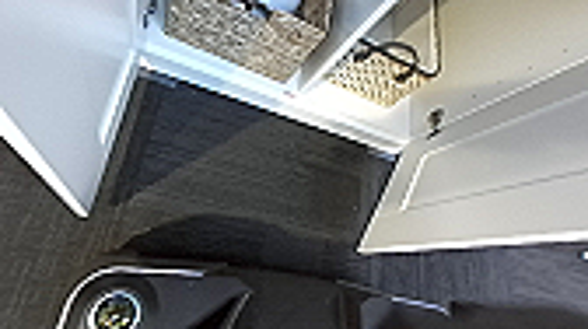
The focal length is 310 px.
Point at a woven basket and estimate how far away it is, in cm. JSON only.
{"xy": [267, 43], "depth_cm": 66.6}
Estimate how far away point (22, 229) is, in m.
0.550
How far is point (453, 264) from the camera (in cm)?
101.8
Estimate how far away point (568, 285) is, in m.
1.262
